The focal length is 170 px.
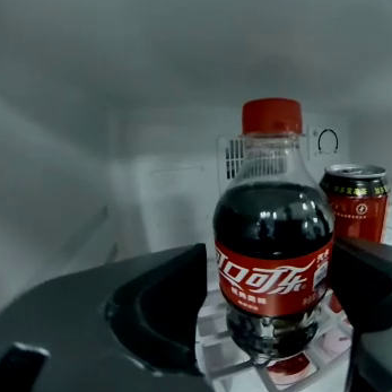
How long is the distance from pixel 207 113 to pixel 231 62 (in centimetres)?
9.0

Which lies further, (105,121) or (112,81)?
(105,121)

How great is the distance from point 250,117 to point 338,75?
0.256 feet

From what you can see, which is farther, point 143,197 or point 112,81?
point 143,197

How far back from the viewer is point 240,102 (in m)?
0.156

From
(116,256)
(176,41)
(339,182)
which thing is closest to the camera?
(176,41)

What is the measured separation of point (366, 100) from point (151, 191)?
0.847 ft

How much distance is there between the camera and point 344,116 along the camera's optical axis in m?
0.164

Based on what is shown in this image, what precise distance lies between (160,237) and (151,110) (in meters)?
0.140

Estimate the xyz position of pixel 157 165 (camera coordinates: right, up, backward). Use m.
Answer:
(-0.041, 0.031, -0.188)

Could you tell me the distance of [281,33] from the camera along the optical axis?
1.75 inches

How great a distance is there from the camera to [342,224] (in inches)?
3.79

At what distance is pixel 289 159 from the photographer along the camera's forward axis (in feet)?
0.239

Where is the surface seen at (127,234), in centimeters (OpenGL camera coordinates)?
(-7.6, -4.3, -20.1)

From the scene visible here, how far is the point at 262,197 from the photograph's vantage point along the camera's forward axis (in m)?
0.071

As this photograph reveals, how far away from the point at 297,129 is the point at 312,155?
0.169 meters

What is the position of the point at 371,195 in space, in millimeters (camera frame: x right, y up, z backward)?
(120, -7, -80)

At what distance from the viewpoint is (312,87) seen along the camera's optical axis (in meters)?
0.098

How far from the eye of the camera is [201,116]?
170 mm

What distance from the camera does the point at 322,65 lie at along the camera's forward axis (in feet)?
0.205

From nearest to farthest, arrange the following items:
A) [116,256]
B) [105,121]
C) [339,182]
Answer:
1. [339,182]
2. [105,121]
3. [116,256]

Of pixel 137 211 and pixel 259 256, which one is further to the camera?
pixel 137 211

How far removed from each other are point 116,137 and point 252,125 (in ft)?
0.474
